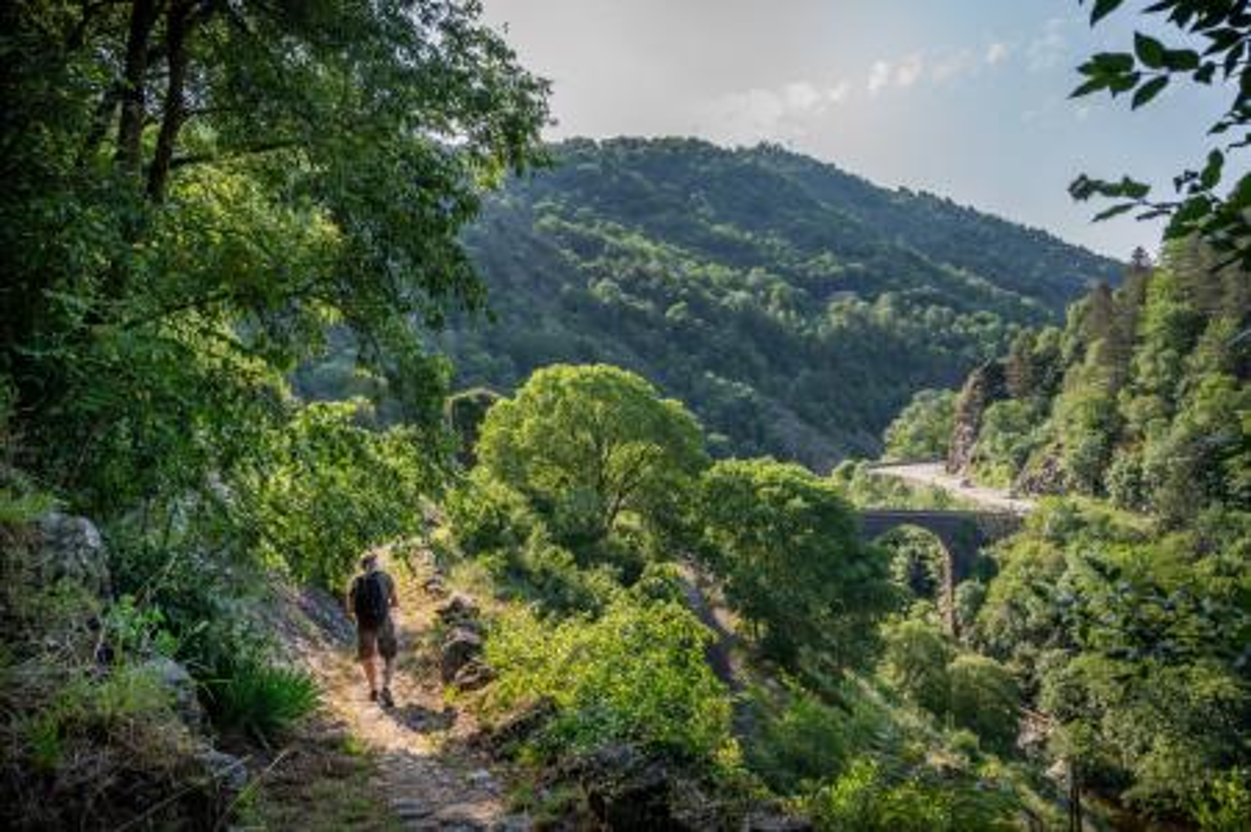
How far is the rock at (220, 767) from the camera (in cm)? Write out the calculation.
Endpoints: (202, 752), (244, 785)
True size: about 23.5 cm
Size in pixels = sqrt((244 - 202)^2 + (785 - 752)^2) = 53 px
Focal length: about 930 px
Distance from the camera = focal length * true size / size in pixels = 930 * 23.5 / 53 = 412.4 cm
